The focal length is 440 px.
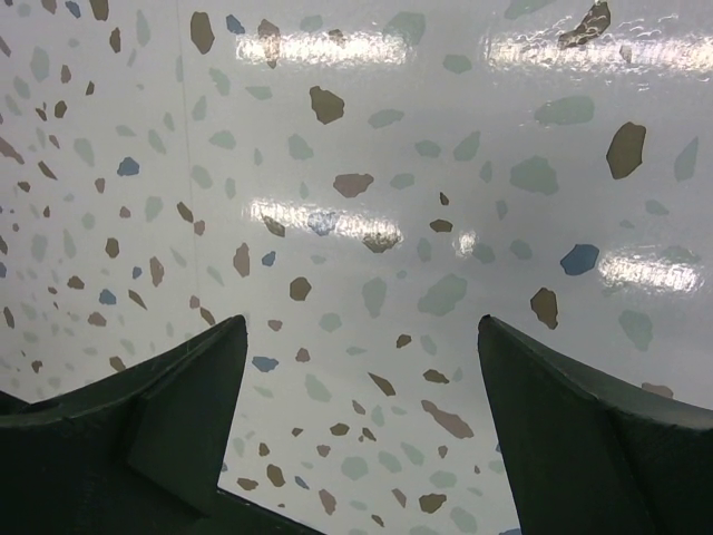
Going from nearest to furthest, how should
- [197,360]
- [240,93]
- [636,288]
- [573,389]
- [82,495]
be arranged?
[82,495]
[573,389]
[197,360]
[636,288]
[240,93]

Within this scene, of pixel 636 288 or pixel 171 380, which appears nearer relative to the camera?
pixel 171 380

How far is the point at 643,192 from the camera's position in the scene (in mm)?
167

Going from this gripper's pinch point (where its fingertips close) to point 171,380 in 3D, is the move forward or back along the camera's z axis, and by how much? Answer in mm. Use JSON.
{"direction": "back", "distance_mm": 58}

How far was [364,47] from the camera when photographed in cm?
19.0

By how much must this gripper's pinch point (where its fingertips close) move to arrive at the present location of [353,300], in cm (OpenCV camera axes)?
(-0.5, -0.4, 8.3)

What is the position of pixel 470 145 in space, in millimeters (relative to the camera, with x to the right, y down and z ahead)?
(45, -55, 186)

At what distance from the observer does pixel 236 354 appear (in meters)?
0.136

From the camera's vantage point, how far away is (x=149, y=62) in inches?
9.28

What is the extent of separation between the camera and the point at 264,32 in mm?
205

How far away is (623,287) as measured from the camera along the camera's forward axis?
180 mm

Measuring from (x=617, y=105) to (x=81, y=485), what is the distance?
0.192 meters

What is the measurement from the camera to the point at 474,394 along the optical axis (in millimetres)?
222

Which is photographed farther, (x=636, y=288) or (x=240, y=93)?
(x=240, y=93)

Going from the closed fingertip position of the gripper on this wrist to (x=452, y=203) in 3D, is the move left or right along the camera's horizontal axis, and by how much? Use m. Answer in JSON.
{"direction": "right", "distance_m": 0.041}

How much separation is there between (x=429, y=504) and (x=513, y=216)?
0.577 feet

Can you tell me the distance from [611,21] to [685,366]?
0.138 meters

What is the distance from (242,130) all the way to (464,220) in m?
0.123

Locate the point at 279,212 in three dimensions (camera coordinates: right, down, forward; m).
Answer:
(-0.046, -0.033, 0.233)

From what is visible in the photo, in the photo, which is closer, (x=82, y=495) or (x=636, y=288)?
(x=82, y=495)

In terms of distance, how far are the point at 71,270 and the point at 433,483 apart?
0.953 feet

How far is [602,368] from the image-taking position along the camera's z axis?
0.193 metres

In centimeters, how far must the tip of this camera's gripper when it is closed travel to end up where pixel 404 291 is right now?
7.4

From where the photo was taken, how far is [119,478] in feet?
0.238

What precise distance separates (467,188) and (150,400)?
0.152m

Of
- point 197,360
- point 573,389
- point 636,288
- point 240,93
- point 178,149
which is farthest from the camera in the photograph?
point 178,149

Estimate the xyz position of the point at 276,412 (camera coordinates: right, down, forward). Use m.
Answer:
(-0.057, 0.089, 0.282)
